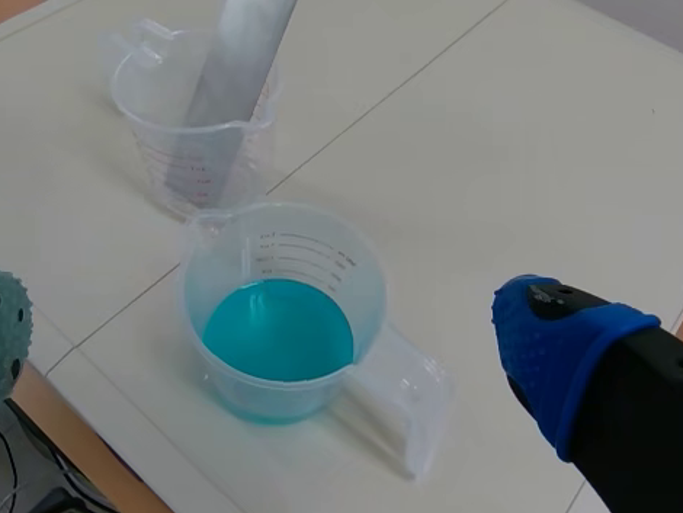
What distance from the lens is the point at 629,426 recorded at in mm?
81

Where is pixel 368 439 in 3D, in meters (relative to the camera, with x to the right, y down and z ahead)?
(0.015, 0.100, 0.306)

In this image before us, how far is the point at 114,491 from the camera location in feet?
0.927

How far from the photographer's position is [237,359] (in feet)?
0.986

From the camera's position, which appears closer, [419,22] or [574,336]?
[574,336]

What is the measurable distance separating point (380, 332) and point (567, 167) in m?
0.251

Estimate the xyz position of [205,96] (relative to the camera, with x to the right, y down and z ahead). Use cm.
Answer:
(-8.3, -9.7, 34.5)

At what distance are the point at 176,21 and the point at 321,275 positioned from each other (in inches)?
11.85

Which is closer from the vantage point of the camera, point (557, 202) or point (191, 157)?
point (191, 157)

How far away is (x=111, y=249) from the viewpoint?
1.150 feet

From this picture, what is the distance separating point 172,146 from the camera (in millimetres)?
296

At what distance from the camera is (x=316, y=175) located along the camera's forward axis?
15.84 inches

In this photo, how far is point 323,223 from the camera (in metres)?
0.278

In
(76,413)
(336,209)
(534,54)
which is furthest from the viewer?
(534,54)

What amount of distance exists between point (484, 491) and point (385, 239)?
0.166 metres

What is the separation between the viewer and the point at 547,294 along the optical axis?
100 mm

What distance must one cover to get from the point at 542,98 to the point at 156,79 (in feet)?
1.004

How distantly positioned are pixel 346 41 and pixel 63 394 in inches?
13.92

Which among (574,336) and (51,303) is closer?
(574,336)

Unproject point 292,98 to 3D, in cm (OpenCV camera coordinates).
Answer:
(-3.8, -12.2, 44.2)

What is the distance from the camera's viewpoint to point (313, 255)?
294mm

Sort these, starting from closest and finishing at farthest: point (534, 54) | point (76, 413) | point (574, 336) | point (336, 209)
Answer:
point (574, 336) → point (76, 413) → point (336, 209) → point (534, 54)

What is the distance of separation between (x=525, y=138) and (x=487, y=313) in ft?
0.530
